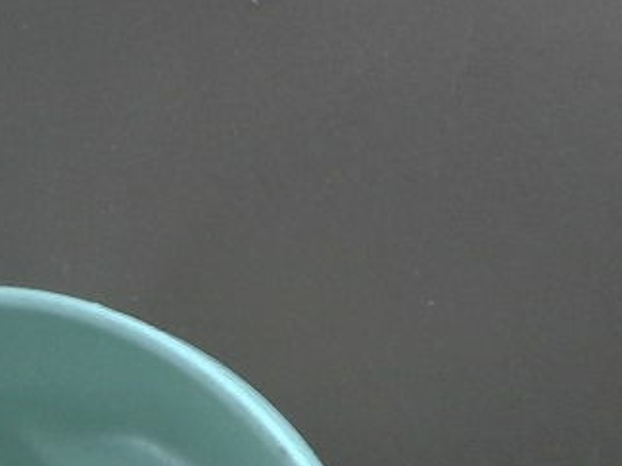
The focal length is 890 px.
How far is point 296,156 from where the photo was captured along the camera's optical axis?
8.51 inches

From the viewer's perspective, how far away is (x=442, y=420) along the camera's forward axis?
0.673 feet

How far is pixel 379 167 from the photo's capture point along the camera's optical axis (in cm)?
21.1

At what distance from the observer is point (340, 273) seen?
21.2 cm

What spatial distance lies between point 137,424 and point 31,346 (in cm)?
2.8

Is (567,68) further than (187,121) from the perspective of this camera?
No

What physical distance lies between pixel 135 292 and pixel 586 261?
0.109 m

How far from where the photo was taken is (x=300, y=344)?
21.4cm

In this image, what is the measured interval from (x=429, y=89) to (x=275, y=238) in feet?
0.169

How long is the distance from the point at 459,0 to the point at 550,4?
21 mm

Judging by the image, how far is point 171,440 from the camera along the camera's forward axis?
19.1 centimetres

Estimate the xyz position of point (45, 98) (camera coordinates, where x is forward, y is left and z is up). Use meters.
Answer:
(0.233, 0.070, 0.036)

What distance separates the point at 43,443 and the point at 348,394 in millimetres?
69

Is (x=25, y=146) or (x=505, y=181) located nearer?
(x=505, y=181)

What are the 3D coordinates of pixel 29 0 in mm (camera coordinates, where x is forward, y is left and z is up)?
(235, 75, 62)

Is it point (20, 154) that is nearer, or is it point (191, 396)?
point (191, 396)

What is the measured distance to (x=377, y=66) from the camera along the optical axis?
0.212m

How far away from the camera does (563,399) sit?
0.653ft

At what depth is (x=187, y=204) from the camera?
0.222 metres

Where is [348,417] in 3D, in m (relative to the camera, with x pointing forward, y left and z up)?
(0.210, -0.009, -0.043)
